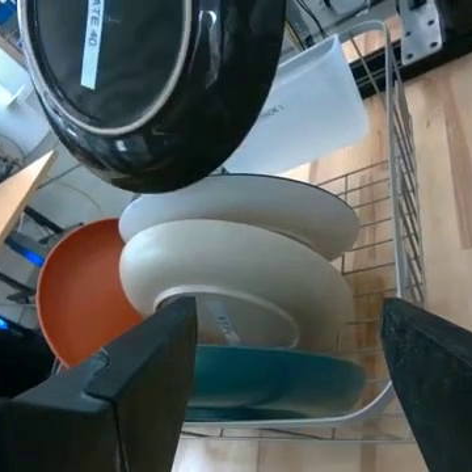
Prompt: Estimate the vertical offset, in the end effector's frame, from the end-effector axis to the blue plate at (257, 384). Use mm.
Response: Down by 95 mm

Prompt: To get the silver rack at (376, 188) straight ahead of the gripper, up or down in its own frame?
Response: Down

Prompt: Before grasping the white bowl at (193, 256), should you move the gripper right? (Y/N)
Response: N

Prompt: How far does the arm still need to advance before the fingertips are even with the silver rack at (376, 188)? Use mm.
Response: About 366 mm

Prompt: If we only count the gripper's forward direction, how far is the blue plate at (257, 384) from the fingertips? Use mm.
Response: About 91 mm

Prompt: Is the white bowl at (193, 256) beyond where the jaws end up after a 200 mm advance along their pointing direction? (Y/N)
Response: N

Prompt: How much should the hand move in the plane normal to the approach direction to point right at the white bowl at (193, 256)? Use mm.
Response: Left by 50 mm, then down by 53 mm

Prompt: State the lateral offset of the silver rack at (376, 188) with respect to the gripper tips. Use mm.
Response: Right by 127 mm

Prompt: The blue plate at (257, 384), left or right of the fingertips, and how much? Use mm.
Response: Left by 7 mm

